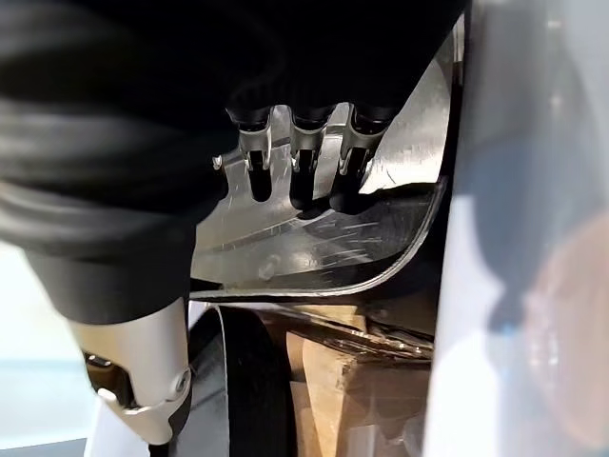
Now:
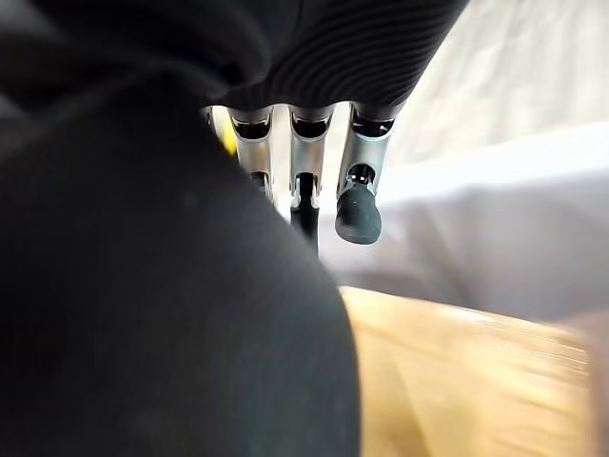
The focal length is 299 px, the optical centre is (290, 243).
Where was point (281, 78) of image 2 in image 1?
on the gripper
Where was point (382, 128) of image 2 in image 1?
on the gripper
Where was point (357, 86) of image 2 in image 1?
on the gripper
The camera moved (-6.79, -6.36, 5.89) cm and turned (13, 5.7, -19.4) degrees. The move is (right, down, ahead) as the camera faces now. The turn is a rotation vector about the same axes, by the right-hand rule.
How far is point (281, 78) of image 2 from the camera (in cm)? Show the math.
Same point in image 1: it moves with the camera, so can't triangulate
Estimated depth: about 7.1 cm
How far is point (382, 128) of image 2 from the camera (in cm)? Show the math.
Same point in image 1: it moves with the camera, so can't triangulate
Estimated depth: about 11.5 cm
